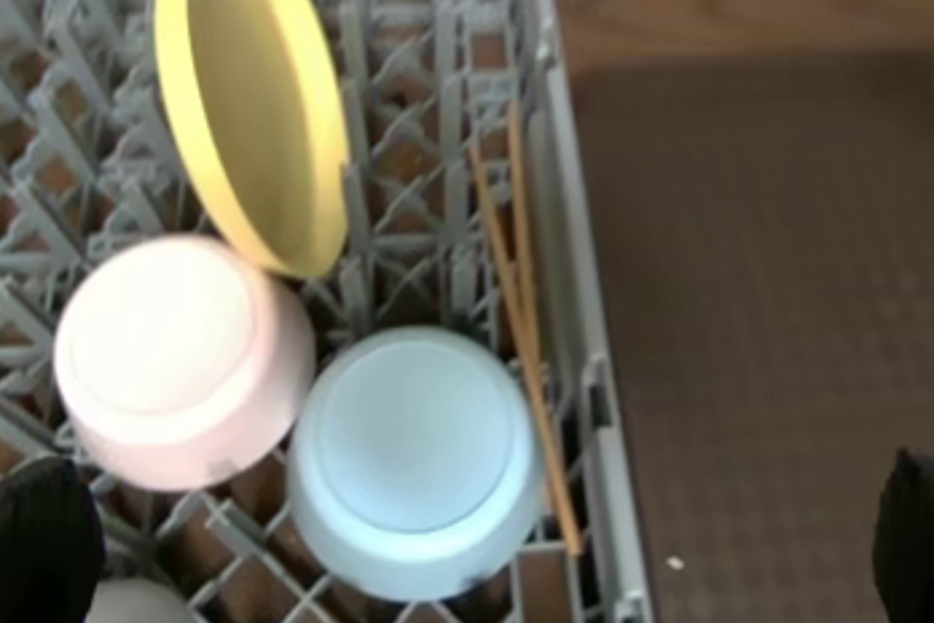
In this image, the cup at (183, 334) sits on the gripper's left.
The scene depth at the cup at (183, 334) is fifteen inches.
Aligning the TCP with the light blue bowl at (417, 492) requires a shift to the left.
